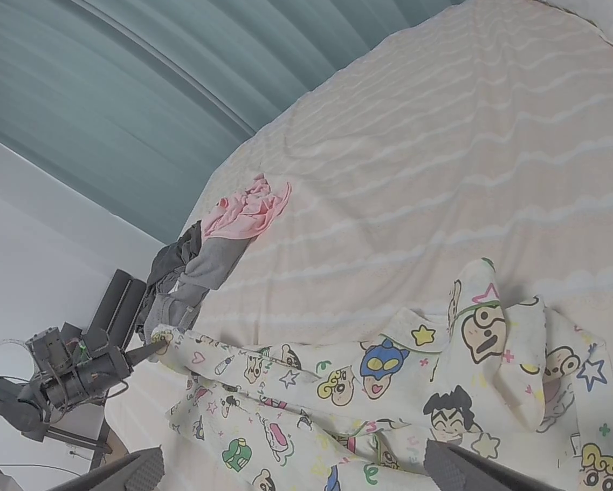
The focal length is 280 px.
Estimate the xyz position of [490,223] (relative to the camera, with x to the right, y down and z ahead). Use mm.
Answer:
(190, -30, 268)

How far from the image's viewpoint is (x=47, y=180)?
1938mm

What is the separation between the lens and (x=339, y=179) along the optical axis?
0.533 m

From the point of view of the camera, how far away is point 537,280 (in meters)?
0.205

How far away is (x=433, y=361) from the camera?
205 mm

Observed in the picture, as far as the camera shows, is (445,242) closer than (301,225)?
Yes

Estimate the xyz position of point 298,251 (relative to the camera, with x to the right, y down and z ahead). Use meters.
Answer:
(-0.013, 0.009, 0.482)

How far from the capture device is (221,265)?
634mm

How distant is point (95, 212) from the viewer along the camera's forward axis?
86.81 inches

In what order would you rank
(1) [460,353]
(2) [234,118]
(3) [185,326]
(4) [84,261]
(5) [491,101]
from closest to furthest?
(1) [460,353] → (5) [491,101] → (3) [185,326] → (2) [234,118] → (4) [84,261]

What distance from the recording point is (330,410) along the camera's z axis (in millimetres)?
238

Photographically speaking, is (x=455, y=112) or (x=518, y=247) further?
(x=455, y=112)

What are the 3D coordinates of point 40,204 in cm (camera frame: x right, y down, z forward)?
(-228.4, -49.7, 185.7)

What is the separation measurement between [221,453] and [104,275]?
2.588 m

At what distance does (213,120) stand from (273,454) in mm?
1707

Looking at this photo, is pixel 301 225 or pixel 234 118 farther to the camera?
pixel 234 118

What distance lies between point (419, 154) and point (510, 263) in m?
0.243

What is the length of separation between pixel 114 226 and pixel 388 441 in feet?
9.335

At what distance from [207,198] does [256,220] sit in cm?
80.2

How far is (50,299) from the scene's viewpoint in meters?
1.819

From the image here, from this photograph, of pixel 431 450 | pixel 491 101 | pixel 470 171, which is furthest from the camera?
pixel 491 101

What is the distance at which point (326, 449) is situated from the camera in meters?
0.210

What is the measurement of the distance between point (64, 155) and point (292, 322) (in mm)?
2529
